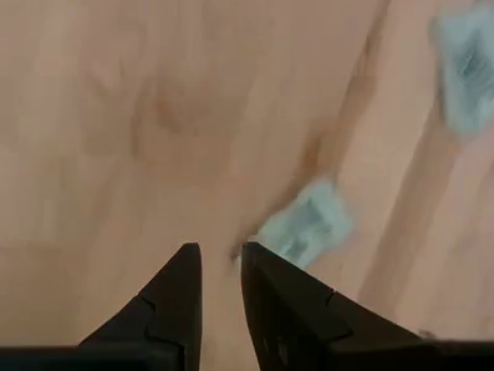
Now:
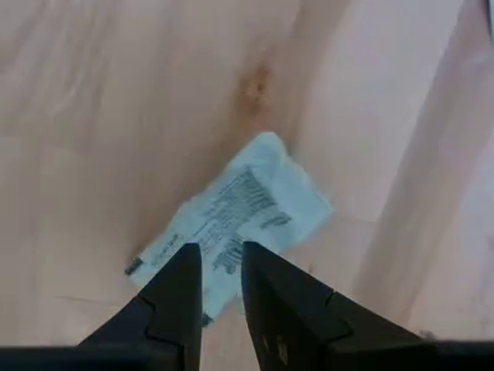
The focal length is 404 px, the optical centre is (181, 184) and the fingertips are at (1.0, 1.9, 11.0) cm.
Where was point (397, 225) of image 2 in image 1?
[393, 238]
